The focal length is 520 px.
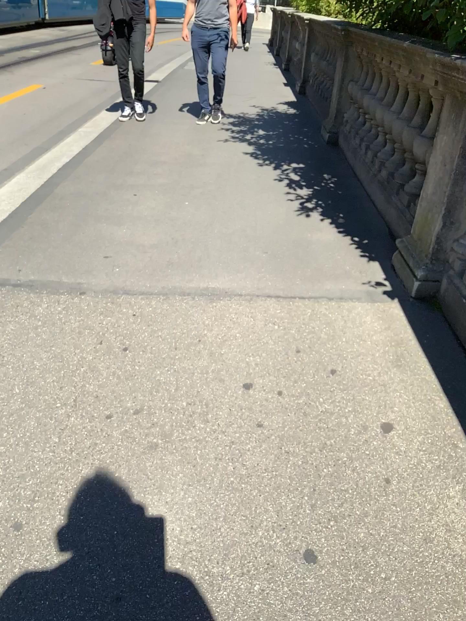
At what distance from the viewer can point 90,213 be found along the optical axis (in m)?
3.45

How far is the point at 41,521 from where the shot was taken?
1.42 m

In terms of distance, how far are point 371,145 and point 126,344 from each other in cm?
278

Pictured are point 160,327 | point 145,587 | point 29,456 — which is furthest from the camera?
point 160,327

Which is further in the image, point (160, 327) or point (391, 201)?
point (391, 201)

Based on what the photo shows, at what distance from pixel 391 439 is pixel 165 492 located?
2.51 ft

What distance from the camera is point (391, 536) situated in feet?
4.64

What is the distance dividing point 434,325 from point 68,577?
1.81 metres

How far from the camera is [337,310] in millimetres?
2457

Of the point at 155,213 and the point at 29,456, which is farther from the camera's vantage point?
the point at 155,213

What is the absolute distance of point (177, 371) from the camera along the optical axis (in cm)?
201

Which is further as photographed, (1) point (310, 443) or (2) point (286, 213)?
(2) point (286, 213)

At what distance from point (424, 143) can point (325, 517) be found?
7.94 ft

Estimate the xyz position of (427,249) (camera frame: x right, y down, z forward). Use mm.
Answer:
(942, -287, 2525)

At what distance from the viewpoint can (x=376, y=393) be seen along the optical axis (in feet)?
6.36

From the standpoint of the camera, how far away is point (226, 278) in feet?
8.76

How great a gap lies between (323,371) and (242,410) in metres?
0.40

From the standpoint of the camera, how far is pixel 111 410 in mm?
1807

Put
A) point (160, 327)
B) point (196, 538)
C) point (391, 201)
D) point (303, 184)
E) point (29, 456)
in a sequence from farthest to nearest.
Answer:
point (303, 184) > point (391, 201) > point (160, 327) > point (29, 456) > point (196, 538)

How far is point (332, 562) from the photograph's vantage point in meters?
1.34

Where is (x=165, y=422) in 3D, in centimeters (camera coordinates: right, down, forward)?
(-24, 39, 177)

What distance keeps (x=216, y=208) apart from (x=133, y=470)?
92.1 inches

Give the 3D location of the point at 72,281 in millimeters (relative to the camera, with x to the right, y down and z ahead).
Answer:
(-802, -136, 2578)
